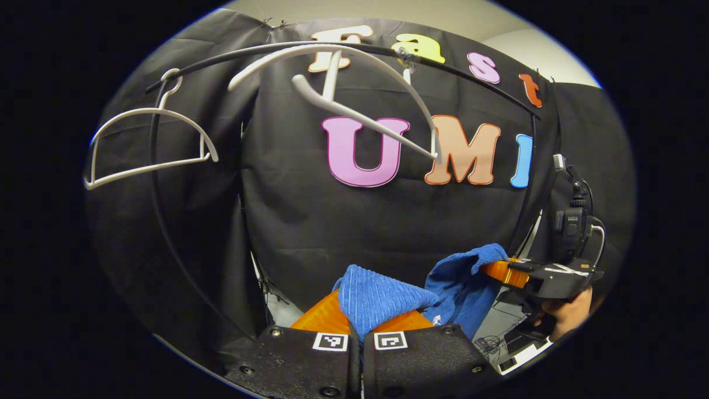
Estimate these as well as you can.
In camera coordinates, point <260, 83> has a depth of 54.4 centimetres.
In camera coordinates, point <300, 167> has a depth of 66.5 centimetres.
Measured from the camera, point <390, 187> is 68.4 centimetres away.
The vector from point <260, 83> to point <262, 180> has a length of 46.8 centimetres.
Looking through the camera, point <262, 180> is about 65.1 centimetres away.
